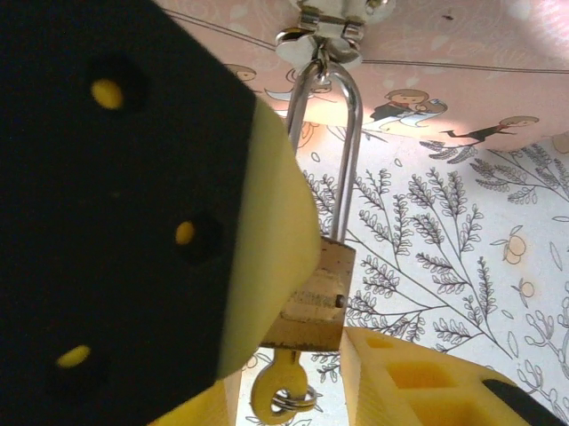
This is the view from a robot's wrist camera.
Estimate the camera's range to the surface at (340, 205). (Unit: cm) approx. 9.1 cm
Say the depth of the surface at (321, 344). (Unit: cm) approx. 7.8 cm
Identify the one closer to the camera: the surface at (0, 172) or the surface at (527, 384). the surface at (0, 172)
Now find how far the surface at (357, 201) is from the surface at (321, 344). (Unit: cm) approx. 8.0 cm
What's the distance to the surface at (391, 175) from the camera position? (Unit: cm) approx. 15.2 cm
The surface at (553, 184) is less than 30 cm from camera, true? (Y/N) Y
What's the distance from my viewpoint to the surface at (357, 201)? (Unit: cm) approx. 14.7 cm
